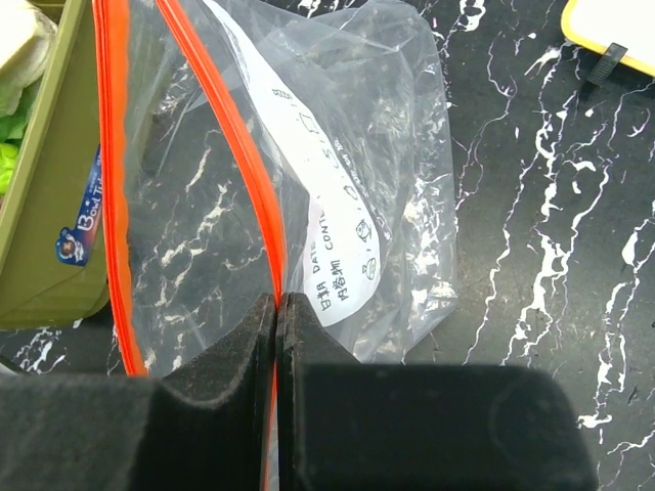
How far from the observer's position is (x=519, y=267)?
38.5 cm

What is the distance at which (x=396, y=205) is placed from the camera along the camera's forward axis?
0.418 meters

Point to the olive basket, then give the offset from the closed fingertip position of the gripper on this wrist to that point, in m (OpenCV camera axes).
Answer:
[64, 184], offset (-0.210, -0.071, 0.221)

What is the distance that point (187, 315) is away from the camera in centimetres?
45.5

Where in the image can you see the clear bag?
(380, 133)

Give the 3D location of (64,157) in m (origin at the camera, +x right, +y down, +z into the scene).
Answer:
(-0.223, -0.075, 0.363)

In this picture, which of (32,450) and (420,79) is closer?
(32,450)

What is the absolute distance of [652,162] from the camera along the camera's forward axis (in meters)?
0.375

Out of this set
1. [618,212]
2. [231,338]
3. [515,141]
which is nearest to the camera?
[231,338]

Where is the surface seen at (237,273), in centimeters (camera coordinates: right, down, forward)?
(-9.2, 2.9, 44.9)

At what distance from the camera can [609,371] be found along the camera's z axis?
1.166 ft

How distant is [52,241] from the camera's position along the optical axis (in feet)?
1.208

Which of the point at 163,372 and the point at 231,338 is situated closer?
the point at 231,338

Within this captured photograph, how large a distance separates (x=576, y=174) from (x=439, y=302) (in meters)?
0.159

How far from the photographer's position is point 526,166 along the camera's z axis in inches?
15.69

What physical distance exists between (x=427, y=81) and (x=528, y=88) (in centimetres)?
9.0

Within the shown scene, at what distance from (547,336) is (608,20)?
0.257 meters

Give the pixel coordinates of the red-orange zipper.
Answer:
(230,116)

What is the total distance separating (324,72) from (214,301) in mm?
261

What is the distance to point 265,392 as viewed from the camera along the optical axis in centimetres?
10.9
